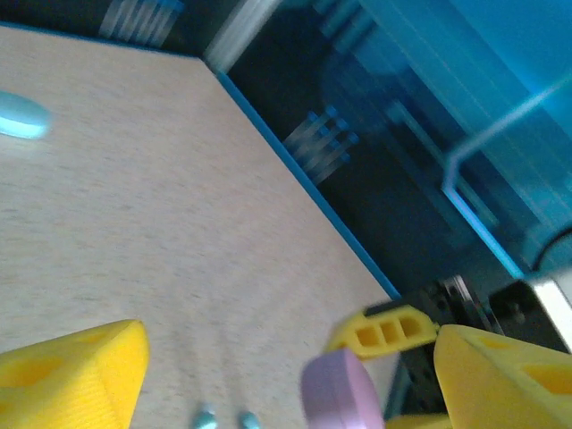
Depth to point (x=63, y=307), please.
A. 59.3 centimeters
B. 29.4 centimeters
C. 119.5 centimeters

B.

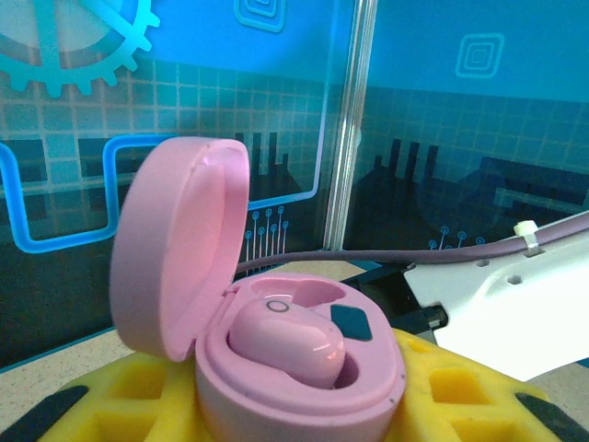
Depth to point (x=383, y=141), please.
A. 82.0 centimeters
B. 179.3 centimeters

A.

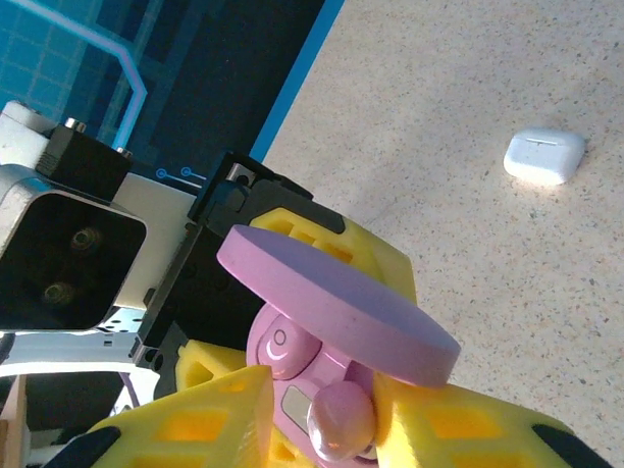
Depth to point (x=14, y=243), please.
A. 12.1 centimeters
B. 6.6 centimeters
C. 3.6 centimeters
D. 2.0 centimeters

A.

